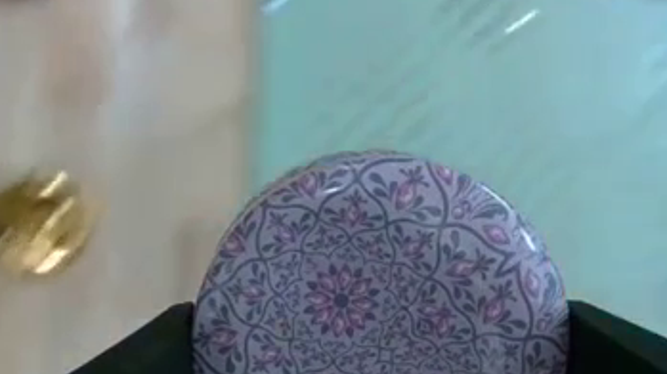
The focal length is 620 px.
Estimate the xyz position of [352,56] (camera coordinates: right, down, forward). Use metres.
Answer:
(0.009, -0.063, 0.308)

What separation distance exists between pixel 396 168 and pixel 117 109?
0.36 m

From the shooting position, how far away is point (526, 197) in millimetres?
298

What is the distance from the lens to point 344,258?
0.311 feet

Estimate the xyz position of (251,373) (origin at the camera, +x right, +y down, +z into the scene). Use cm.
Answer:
(-1.3, 2.9, 9.5)

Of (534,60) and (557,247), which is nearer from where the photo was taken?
(557,247)

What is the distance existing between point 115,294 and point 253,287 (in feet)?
1.03

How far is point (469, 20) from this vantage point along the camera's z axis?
1.073 feet

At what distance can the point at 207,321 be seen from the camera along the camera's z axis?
0.314 feet

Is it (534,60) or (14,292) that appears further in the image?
(14,292)

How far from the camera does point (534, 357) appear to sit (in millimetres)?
96

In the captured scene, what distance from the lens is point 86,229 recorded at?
1.284ft

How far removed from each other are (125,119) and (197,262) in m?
0.11

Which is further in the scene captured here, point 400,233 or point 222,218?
point 222,218

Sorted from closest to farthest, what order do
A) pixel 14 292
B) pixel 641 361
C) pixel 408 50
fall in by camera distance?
1. pixel 641 361
2. pixel 408 50
3. pixel 14 292

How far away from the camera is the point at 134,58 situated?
43.8 cm

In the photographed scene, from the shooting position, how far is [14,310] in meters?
0.37

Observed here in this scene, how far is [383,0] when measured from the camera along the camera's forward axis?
321mm

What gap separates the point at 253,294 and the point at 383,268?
0.067 feet

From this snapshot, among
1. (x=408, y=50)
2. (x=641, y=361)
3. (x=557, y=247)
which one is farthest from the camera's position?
(x=408, y=50)

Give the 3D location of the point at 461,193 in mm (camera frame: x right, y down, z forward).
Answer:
(19, 1, 94)

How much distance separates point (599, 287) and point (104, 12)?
14.42 inches

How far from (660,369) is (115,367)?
69 mm
